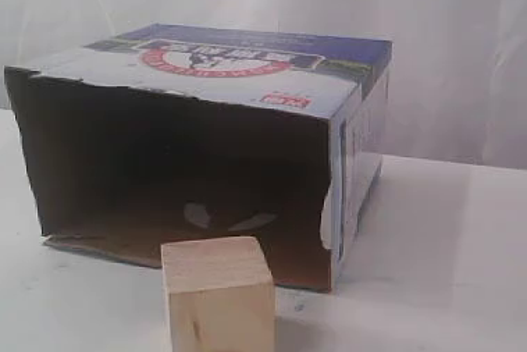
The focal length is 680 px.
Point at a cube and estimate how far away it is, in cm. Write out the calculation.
Position in the image: (217, 280)
Edge pixels: (167, 312), (275, 301)
Apparent size = sqrt((275 - 167)^2 + (312 - 301)^2) = 109 px
Physical size: about 6.1 cm
Distance from the camera = focal length * physical size / apparent size = 680 * 6.1 / 109 = 38.1 cm
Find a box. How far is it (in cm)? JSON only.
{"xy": [168, 134], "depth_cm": 69.7}
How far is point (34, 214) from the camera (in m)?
0.582
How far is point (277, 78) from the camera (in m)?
0.499
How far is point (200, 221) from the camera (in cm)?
57.7
